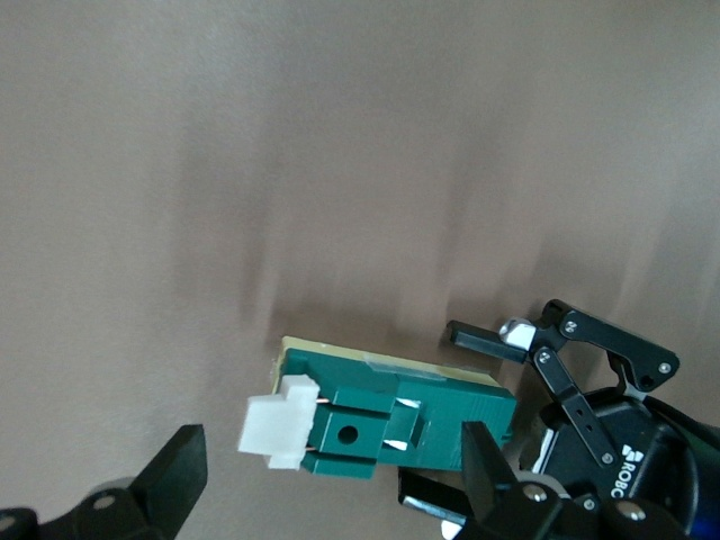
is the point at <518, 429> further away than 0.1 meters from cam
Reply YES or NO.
YES.

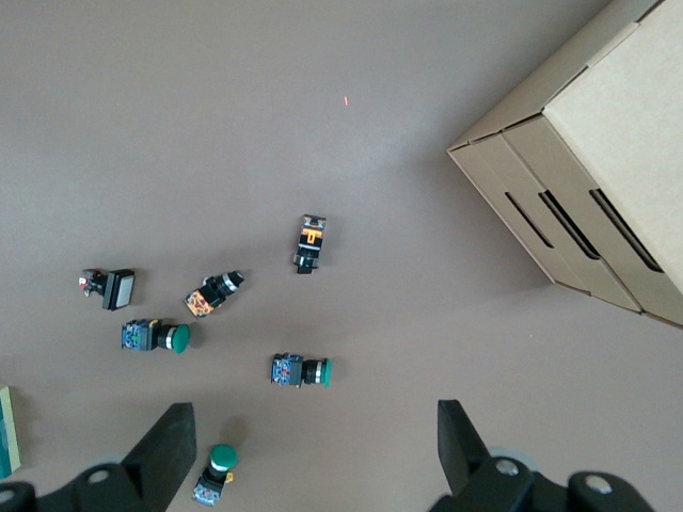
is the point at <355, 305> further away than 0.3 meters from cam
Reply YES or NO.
YES.

